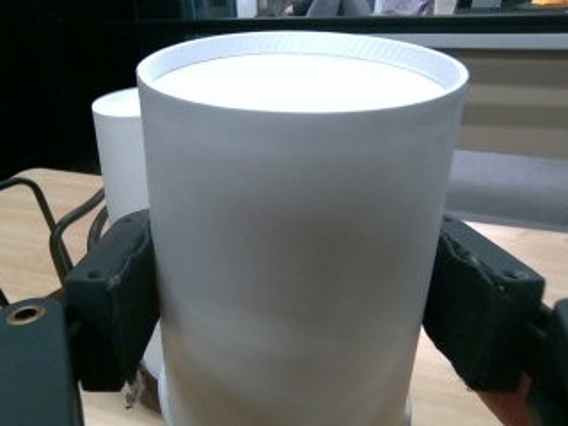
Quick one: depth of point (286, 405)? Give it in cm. About 6.8 cm from the camera.
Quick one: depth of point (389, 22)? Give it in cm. About 100.4 cm from the camera.
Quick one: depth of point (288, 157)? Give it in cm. About 4.8 cm from the camera.
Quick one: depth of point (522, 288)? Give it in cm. About 6.7 cm from the camera.
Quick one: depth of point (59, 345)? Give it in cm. About 5.4 cm from the camera.
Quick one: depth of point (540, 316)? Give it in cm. About 7.0 cm from the camera.
